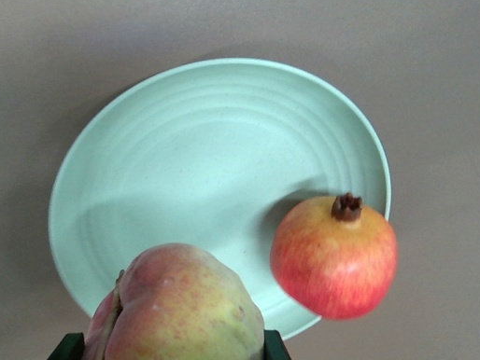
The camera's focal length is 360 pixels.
1. Looking at the red pomegranate at (334, 258), how wide is it? [cm]
Around 7.4 cm.
2. distance camera the red pomegranate at (334, 258)
[cm]
Around 20.2 cm.
3. how far between the pale green plate at (203, 155) and the red pomegranate at (334, 258)
[cm]
Around 10.2 cm.
